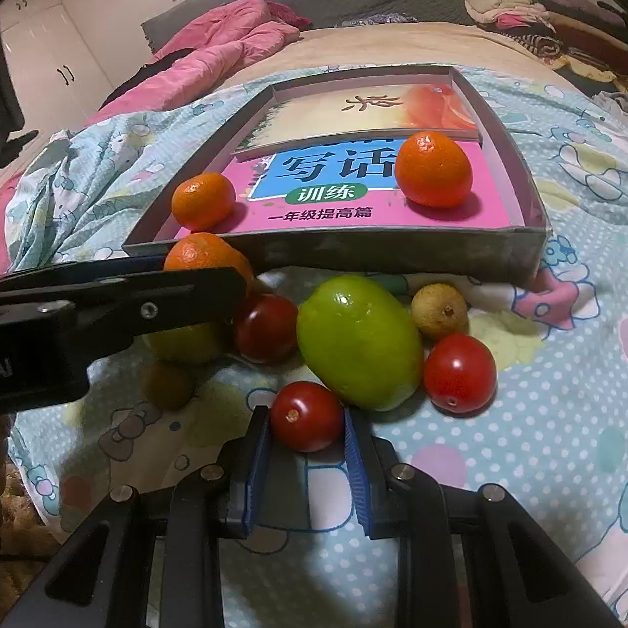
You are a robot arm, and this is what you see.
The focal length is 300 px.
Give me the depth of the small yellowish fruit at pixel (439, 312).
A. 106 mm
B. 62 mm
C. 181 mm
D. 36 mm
A.
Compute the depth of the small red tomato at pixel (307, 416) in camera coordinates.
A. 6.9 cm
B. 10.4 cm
B.
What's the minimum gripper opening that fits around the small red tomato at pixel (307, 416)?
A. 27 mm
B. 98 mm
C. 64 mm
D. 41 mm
A.
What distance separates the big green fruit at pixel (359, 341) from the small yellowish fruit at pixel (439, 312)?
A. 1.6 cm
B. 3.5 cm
B.
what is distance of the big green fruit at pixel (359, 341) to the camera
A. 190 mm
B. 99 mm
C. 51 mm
B.
